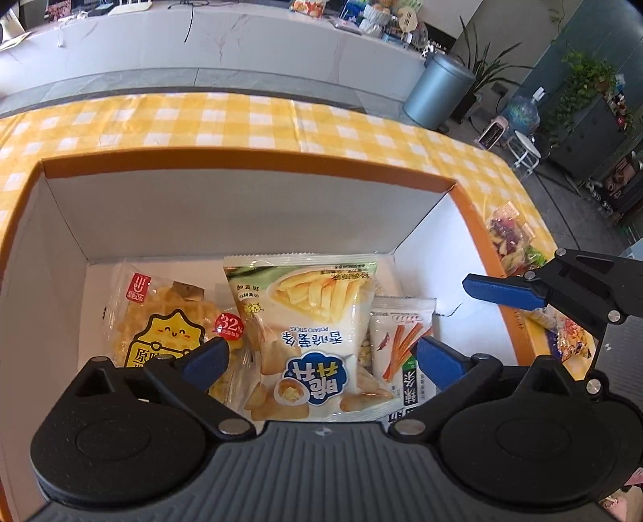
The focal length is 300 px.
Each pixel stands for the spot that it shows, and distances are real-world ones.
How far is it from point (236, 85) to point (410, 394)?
1272 millimetres

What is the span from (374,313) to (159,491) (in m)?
0.190

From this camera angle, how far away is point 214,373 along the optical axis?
117mm

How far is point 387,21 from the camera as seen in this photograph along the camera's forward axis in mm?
1086

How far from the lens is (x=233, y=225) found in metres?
0.206

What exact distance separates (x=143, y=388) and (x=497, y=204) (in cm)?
54.0

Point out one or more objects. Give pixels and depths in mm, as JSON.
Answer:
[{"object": "grey bin", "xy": [437, 88], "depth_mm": 1196}, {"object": "yellow checked tablecloth", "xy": [281, 120], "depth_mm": 359}, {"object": "box", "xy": [477, 231], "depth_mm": 200}, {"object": "yellow waffle pack", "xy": [161, 325], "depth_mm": 170}, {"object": "white stick-snack pack", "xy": [402, 341], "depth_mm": 214}]

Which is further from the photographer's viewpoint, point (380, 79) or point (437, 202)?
point (380, 79)

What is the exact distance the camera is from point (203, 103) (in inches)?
13.10

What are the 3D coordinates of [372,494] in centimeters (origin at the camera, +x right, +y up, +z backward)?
(0.9, -4.0, -4.2)

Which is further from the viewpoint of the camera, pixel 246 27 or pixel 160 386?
pixel 246 27

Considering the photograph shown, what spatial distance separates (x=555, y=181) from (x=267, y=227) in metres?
2.864

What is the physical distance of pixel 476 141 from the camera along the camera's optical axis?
1544mm

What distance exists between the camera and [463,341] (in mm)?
210

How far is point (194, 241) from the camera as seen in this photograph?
0.212 metres

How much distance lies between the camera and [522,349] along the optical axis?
161mm

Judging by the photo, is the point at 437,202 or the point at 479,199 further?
the point at 479,199

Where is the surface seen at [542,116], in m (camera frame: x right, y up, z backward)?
(1.831, 1.281, -1.774)
